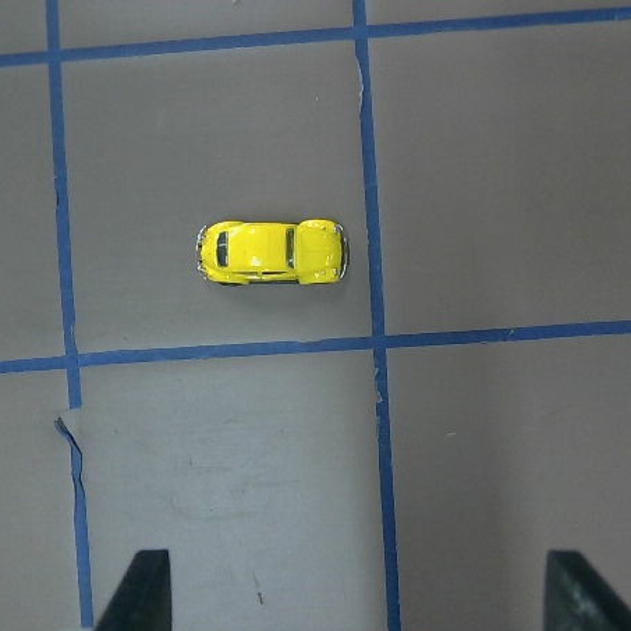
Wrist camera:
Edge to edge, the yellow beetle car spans 42 millimetres.
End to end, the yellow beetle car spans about 111 millimetres.
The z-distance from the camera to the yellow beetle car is 469 millimetres.
